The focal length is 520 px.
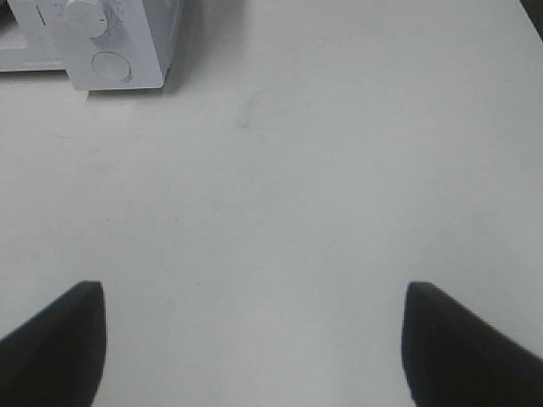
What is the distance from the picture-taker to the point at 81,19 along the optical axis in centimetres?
43.3

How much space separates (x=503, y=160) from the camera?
1.524 feet

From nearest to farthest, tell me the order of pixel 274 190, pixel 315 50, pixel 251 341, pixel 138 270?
pixel 251 341 < pixel 138 270 < pixel 274 190 < pixel 315 50

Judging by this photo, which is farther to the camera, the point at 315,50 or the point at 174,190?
the point at 315,50

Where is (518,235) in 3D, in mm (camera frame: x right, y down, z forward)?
(192, 24, 415)

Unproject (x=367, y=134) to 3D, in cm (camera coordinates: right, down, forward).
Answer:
(9.0, -6.5, 48.9)

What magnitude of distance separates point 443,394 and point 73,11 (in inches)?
16.89

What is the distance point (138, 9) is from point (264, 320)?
28.3cm

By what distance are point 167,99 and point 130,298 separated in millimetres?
226

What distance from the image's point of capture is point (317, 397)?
34.5 centimetres

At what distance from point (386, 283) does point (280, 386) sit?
109 millimetres

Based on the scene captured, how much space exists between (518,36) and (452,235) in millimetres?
290

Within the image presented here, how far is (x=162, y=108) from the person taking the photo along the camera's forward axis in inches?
20.54

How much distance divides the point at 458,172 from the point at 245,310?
222 mm

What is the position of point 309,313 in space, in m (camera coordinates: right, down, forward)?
(0.028, 0.079, 0.380)

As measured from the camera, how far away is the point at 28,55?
1.610 ft

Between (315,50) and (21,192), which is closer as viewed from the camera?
(21,192)

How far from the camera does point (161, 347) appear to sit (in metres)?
0.37

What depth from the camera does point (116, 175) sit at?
470 mm

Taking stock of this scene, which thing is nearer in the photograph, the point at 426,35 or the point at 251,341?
the point at 251,341

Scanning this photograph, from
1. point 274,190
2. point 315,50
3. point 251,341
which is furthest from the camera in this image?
point 315,50

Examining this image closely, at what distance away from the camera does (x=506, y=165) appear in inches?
18.11

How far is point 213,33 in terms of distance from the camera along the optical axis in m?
0.60
